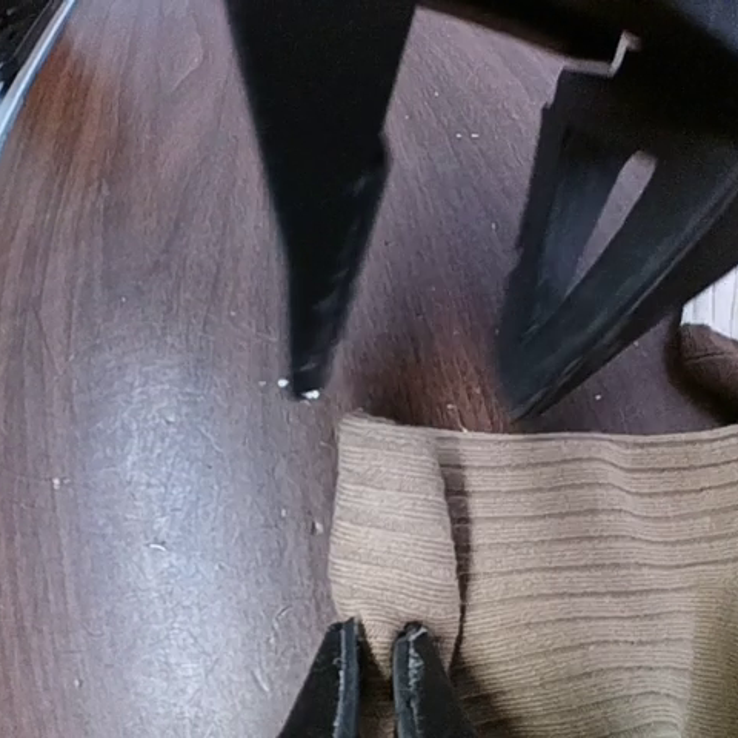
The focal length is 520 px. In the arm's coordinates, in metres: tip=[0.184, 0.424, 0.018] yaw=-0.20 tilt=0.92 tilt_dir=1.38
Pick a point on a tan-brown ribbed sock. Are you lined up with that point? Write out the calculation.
Tan-brown ribbed sock: pixel (649, 585)
Where the gripper would land, going straight down: (377, 645)
Gap right in the image ≈ 0.063 m
Gap up in the image ≈ 0.007 m
Image right, in the arm's axes = (cos(yaw), sin(yaw)) = (cos(-0.20), sin(-0.20)) = (0.980, -0.199)
Image up, in the arm's axes = (-sin(yaw), cos(yaw)) = (0.199, 0.980)
Move = gap right × image right + gap up × image up = 0.063 × (0.980, -0.199) + 0.007 × (0.199, 0.980) = (0.063, -0.006) m
Goal = tip + move = (0.184, 0.424) + (0.063, -0.006) = (0.247, 0.418) m
Distance to move = √(0.063² + (-0.006)²) = 0.063 m
Lined up (within 0.02 m)? 0.063 ≥ 0.02, so no
